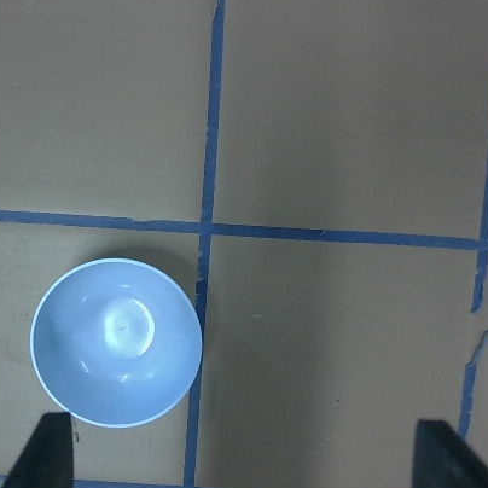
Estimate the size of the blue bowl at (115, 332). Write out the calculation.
Actual size ≈ 13.9 cm
Edge pixels: (30, 343), (201, 343)
Apparent size = 201 - 30 = 171 px
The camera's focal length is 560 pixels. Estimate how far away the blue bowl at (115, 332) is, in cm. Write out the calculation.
Depth = focal length * actual size / apparent size = 560 * 13.9 / 171 = 45.5 cm
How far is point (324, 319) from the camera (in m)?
0.496
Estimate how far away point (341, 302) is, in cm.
49.4
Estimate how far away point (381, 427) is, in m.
0.503
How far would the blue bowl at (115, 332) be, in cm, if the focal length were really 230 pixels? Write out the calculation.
Depth = focal length * actual size / apparent size = 230 * 13.9 / 171 = 18.7 cm
